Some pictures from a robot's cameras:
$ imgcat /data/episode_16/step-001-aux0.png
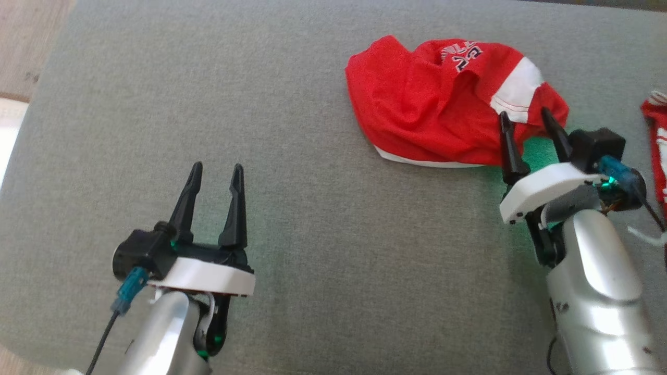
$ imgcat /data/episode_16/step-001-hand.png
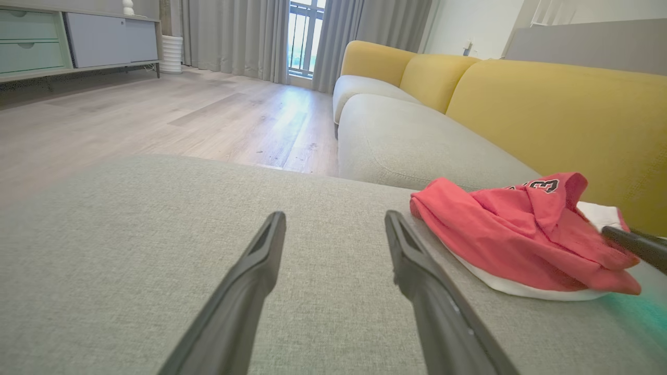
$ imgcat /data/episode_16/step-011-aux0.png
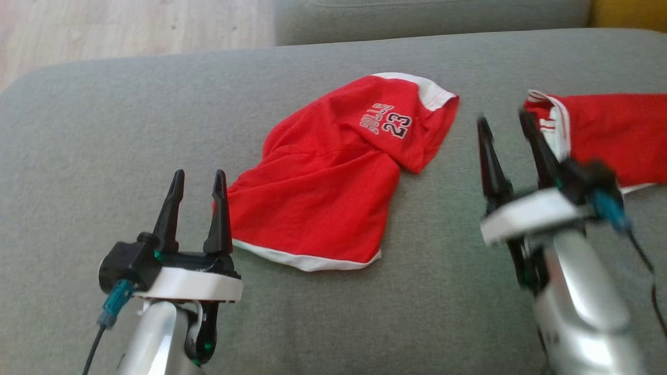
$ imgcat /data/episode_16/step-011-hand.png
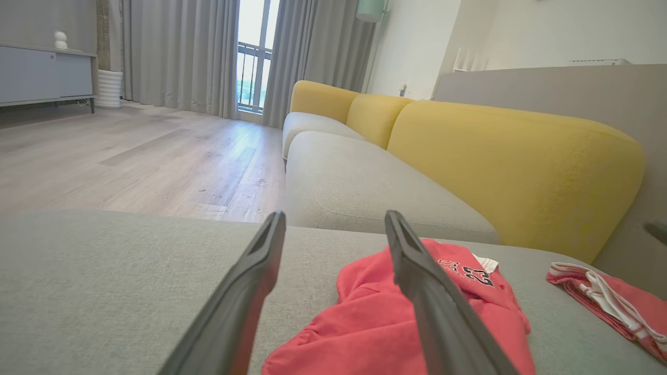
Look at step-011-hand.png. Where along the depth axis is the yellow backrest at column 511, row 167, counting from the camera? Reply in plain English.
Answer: 29.9 inches or so.
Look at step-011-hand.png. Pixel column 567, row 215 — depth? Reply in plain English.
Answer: Depth: 25.5 inches.
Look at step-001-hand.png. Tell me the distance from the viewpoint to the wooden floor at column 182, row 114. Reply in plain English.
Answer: The depth is 64.1 inches.
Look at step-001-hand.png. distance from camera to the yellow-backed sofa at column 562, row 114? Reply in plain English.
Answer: Looks like 30.1 inches.
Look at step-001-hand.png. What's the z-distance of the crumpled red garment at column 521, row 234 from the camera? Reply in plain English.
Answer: 8.8 inches or so.
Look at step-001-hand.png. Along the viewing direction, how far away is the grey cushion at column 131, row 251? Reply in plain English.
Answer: Close to 7.9 inches.
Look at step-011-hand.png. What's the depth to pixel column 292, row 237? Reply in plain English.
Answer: Roughly 14.8 inches from the viewpoint.
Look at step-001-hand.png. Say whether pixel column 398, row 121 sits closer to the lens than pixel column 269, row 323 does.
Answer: No.
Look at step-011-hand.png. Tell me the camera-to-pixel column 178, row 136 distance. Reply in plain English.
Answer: 81.9 inches, roughly.
